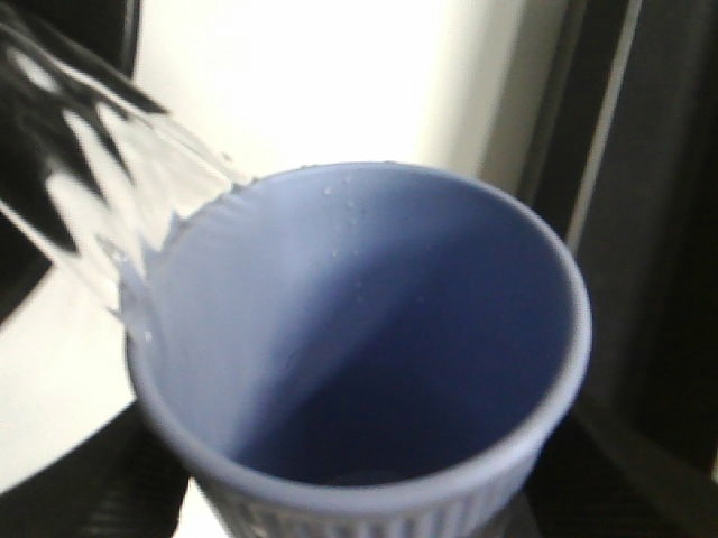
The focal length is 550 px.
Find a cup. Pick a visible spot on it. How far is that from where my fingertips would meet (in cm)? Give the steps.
Where the fingertips would meet: pixel (366, 406), depth ≈ 11.7 cm
Cup: pixel (360, 348), depth ≈ 15.7 cm
Forward = object depth - fingertip depth = 15.7 - 11.7 = 4.0 cm
Right of the fingertips ≈ -0.1 cm
Down from the fingertips ≈ -0.6 cm
Total distance = √(forward² + right² + down²) = √(4.0² + (-0.1)² + (-0.6)²) = 4.0 cm
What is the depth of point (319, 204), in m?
0.141
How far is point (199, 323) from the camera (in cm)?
11.5
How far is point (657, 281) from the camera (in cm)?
32.5
